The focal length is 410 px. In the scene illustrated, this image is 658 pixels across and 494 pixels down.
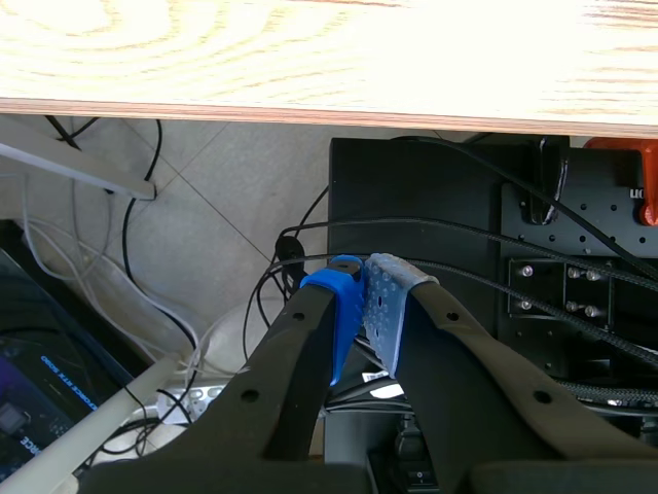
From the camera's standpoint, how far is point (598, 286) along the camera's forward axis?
363 millimetres

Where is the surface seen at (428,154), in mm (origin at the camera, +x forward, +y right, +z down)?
(364, 87, -90)

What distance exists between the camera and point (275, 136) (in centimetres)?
79.7

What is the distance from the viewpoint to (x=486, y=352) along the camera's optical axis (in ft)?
0.242

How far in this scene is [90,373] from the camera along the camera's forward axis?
2.150 ft

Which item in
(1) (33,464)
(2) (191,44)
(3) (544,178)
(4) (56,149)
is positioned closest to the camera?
(2) (191,44)

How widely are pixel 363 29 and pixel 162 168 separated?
738 mm

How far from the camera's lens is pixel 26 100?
12.8 centimetres

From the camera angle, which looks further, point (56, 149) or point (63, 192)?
point (63, 192)

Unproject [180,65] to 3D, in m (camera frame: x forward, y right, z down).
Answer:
(0.130, -0.049, -0.062)

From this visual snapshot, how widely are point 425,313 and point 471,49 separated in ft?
0.337

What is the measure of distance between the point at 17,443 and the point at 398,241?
597 millimetres

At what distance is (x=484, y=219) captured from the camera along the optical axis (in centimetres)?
36.6

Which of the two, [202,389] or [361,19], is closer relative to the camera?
[361,19]

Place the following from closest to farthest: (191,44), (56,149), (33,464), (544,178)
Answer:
(191,44)
(544,178)
(33,464)
(56,149)

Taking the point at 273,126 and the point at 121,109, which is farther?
the point at 273,126

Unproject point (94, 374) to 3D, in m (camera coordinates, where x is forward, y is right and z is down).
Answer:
(0.657, -0.389, 0.195)

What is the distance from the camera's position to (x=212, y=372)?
0.792 meters

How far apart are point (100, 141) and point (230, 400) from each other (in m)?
0.870

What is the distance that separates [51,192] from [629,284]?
904 mm

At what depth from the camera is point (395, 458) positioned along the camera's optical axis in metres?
0.339

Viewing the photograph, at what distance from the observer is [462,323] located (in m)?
0.083

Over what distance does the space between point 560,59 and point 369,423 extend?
320 mm
